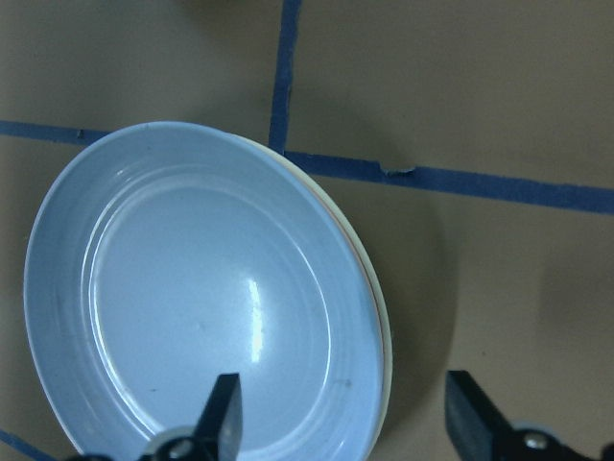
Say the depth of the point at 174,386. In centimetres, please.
Around 25.5 cm.
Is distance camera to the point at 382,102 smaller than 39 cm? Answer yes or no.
Yes
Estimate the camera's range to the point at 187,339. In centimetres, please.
25.0 cm, roughly.
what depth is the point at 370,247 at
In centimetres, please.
Around 21.1 cm.
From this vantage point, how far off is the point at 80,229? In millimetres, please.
Its depth is about 247 mm.
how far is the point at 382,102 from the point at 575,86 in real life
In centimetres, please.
About 7.7 cm apart.
